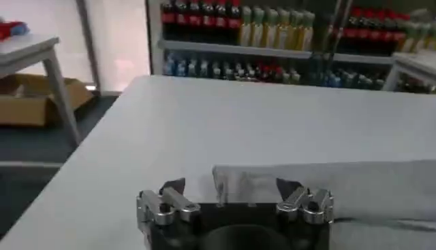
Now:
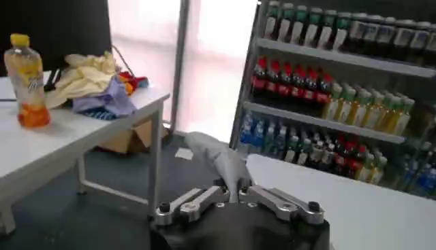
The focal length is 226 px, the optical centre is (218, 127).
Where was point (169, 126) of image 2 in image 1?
[94, 87]
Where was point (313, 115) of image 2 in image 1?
[229, 44]
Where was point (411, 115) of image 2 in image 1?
[314, 29]
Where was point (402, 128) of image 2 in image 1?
[308, 42]
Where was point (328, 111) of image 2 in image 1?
[242, 36]
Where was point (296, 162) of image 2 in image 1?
hidden
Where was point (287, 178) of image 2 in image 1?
[175, 89]
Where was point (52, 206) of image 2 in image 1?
out of view
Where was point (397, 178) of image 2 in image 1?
hidden
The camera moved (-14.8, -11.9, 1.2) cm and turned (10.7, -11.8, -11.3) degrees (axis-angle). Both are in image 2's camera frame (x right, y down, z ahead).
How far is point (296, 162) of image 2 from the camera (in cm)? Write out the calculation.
Match in image 1: hidden, so can't triangulate
Depth by eye: about 139.8 cm
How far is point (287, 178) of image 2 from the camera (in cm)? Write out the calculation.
Match in image 1: (175, 89)
Lens distortion: small
With the camera's turn undone = (175, 89) rotated by (-10.7, 11.8, 11.3) degrees = (226, 129)
Shift in x = 226 - 287 = -61 px
Pixels from centre = 226 - 218 = 8 px
Depth = (focal length * move right - pixels from centre * move ahead) / shift = (226 * (-14.8) - 8 * 1.2) / (-61) = (-3344.8 - 9.6) / (-61) = -3354.4 / (-61) = 55.0 cm
